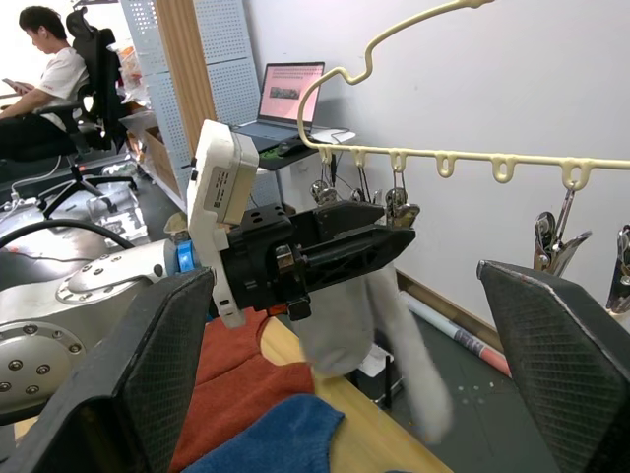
**Find the difference in distance from the camera, the spot at (240, 217) versus the spot at (591, 350). In metres, please. Answer in a sentence.**
Subtracting the depth of the spot at (591, 350) from that of the spot at (240, 217) gives 0.136 meters.

**Estimate how far from the lens the spot at (48, 368) is. In metres, please. Answer in a sentence.**
The camera's distance to the spot at (48, 368) comes out to 0.192 meters.

**Depth to the spot at (11, 403), please. In metres, please. Answer in a sentence.**
By my estimate, the spot at (11, 403) is 0.189 meters from the camera.

**If I'm looking through this camera, how far away is the spot at (326, 363)? In metres, please. Answer in a sentence.**
The camera's distance to the spot at (326, 363) comes out to 0.336 meters.

**Relative to the camera, is the spot at (36, 355) nearer than the spot at (125, 330)?**
No.

**Using depth, how far is the spot at (48, 368) from the spot at (11, 403)? In metres, please. Answer in a sentence.**
Between the spot at (48, 368) and the spot at (11, 403), the distance is 0.023 meters.

**How much is the distance from the spot at (240, 217) to the spot at (125, 330)? In metres, please. Answer in a sentence.**
Measured point to point, the spot at (240, 217) and the spot at (125, 330) are 0.133 meters apart.

**Could you work out the distance between the spot at (36, 355) and the spot at (326, 363)? In metres, please. Answer in a sentence.**
Between the spot at (36, 355) and the spot at (326, 363), the distance is 0.216 meters.

